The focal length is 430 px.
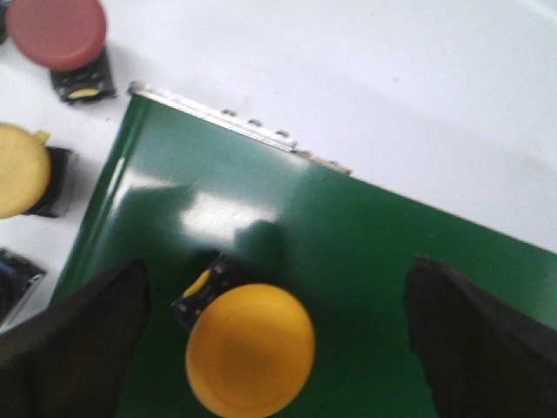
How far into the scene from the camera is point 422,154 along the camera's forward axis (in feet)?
0.984

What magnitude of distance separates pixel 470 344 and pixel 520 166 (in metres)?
0.278

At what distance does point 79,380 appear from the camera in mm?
81

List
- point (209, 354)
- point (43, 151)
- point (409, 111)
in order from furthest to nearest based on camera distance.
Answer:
point (409, 111), point (43, 151), point (209, 354)

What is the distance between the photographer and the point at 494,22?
31.7cm

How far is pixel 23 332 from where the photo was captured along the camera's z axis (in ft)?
0.243

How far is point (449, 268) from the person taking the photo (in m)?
0.102

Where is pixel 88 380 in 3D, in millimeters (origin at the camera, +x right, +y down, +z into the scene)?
(-38, 38, 85)

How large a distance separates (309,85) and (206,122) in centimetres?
10.7

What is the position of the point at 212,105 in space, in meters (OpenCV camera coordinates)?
(-0.041, -0.052, 0.263)

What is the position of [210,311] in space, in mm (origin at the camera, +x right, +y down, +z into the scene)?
(-22, 39, 139)

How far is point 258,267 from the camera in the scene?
0.200 metres

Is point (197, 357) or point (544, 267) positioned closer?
point (197, 357)

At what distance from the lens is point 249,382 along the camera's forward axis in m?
0.133

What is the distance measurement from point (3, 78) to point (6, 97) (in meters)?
0.011

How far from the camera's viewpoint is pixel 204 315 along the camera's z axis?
0.139m

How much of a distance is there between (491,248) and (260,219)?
0.127 m

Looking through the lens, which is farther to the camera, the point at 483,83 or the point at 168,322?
the point at 483,83

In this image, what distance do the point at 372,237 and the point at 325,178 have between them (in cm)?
3.8

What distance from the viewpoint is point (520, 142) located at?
321 millimetres

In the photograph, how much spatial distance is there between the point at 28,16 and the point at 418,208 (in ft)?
0.643

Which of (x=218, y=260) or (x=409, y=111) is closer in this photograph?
(x=218, y=260)

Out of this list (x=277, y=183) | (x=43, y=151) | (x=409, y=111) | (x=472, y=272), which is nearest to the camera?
(x=43, y=151)
